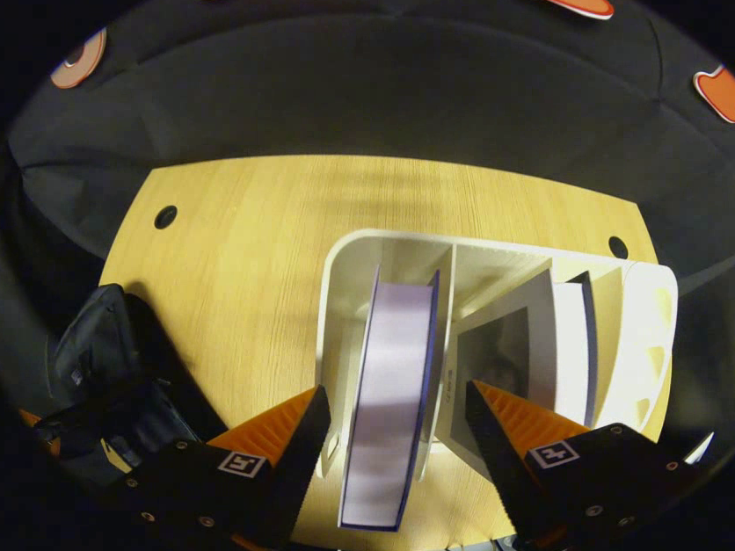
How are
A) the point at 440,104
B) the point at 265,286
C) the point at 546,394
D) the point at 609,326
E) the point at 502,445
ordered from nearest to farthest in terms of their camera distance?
1. the point at 502,445
2. the point at 546,394
3. the point at 609,326
4. the point at 440,104
5. the point at 265,286

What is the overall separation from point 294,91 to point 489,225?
0.355m

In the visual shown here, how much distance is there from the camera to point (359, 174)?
43.6 centimetres

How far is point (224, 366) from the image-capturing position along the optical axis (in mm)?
337

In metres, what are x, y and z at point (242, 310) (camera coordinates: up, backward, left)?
(-0.056, -0.365, 0.175)

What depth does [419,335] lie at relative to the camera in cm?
12.5

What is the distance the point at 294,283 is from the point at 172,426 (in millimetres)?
295

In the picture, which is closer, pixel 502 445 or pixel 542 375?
pixel 502 445

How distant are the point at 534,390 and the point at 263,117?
0.484 m

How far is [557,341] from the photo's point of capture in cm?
11.1

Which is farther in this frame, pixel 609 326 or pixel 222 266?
pixel 222 266

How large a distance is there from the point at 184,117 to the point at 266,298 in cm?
36.6

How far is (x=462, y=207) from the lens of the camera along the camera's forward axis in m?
0.405

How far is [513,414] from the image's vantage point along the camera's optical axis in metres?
0.100

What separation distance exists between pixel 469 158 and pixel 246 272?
1.321ft

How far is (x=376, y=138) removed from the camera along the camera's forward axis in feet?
1.285

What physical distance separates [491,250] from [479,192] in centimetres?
27.6

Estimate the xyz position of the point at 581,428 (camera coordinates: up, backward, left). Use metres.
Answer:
(-0.070, -0.071, -0.083)

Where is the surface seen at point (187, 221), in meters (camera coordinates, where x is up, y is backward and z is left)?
(0.109, -0.428, 0.325)

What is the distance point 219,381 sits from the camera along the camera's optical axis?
0.328 m

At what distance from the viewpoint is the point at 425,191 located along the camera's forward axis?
0.418 m

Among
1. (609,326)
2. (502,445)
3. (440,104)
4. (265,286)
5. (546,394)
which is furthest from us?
(265,286)

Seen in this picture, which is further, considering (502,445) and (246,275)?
(246,275)
